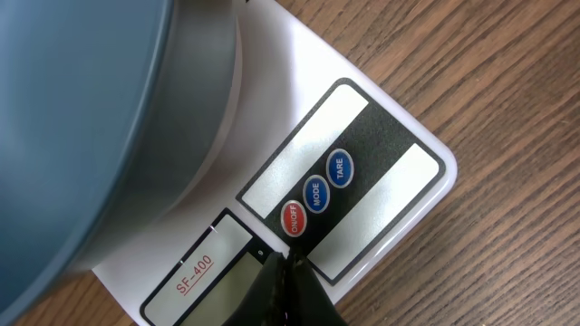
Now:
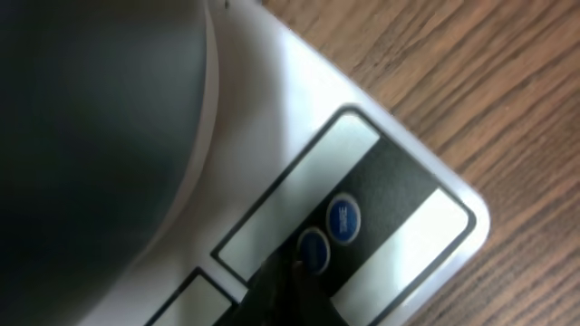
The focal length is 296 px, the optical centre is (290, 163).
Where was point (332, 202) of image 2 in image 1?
[330, 155]
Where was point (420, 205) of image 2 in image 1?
[401, 156]
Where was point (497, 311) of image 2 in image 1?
[466, 246]
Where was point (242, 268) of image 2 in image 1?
[260, 208]
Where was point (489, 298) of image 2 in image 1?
[461, 235]
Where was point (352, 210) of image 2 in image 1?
[347, 161]
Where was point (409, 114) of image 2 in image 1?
[396, 86]
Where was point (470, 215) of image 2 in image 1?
[441, 164]
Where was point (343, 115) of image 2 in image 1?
[340, 87]
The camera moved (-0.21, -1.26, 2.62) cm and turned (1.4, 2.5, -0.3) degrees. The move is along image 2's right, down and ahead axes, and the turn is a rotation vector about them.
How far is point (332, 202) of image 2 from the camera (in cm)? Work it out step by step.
In image 1: (330, 155)
Lens distortion: small
With the camera's turn undone = (330, 155) rotated by (-1.4, -2.5, 0.3) degrees = (317, 162)
Parallax in y = 162 − 202 = -40 px
Pixels from centre = 162 − 163 = -1 px
Depth = (focal length × move down − pixels from centre × move ahead) / parallax = (296 × (-1.26) − (-1) × 2.62) / (-40) = (-372.96 − (-2.62)) / (-40) = -370.34 / (-40) = 9.3 cm
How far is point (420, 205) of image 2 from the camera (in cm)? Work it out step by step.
In image 1: (401, 156)
Lens distortion: small
With the camera's turn undone = (401, 156) rotated by (-1.4, -2.5, 0.3) degrees = (386, 164)
Parallax in y = 164 − 205 = -41 px
Pixels from centre = 164 − 163 = 1 px
Depth = (focal length × move down − pixels from centre × move ahead) / parallax = (296 × (-1.26) − 1 × 2.62) / (-41) = (-372.96 − 2.62) / (-41) = -375.58 / (-41) = 9.2 cm
